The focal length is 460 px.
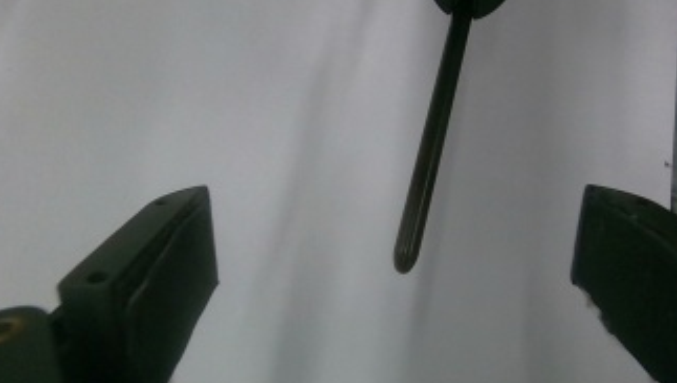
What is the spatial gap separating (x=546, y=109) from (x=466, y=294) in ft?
0.27

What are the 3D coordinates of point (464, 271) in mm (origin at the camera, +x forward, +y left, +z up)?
(170, -47, -30)

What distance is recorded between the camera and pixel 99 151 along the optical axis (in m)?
0.17

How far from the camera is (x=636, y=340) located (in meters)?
0.08

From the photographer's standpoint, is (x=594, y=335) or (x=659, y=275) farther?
(x=594, y=335)

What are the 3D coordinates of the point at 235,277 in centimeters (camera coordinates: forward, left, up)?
(16.7, 3.7, -3.1)

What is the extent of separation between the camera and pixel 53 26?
7.32 inches

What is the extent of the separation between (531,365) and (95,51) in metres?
0.21

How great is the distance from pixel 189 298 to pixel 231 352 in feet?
0.29

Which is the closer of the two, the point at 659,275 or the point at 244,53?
the point at 659,275

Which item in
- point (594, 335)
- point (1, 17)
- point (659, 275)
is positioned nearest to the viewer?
point (659, 275)

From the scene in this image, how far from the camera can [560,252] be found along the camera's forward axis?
172 millimetres

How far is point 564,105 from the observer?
186 millimetres

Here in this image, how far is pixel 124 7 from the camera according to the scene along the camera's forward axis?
7.45 inches

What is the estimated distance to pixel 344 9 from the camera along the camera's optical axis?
0.19m

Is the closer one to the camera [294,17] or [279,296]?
[279,296]

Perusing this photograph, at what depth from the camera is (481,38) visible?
192 millimetres

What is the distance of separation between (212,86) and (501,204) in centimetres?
12.4

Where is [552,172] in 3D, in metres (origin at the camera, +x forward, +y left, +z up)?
(0.179, -0.085, 0.008)

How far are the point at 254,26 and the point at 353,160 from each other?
0.07m

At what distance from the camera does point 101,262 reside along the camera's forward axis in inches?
2.56

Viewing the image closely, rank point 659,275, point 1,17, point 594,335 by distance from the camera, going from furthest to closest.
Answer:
point 1,17 → point 594,335 → point 659,275

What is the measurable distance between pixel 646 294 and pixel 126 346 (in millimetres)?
81
